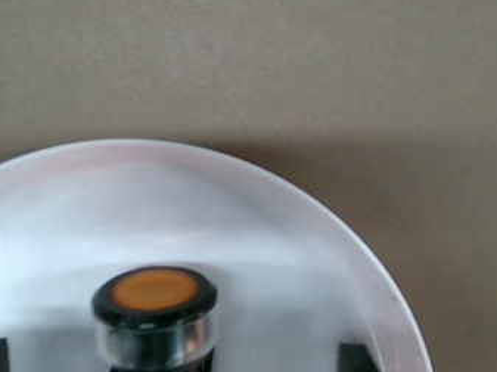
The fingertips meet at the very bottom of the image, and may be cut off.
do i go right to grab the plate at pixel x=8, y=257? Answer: no
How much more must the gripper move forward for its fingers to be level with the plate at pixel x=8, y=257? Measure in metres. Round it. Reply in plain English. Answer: In the pointing direction, the distance still to close between the jaws and the plate at pixel x=8, y=257 is 0.02 metres.
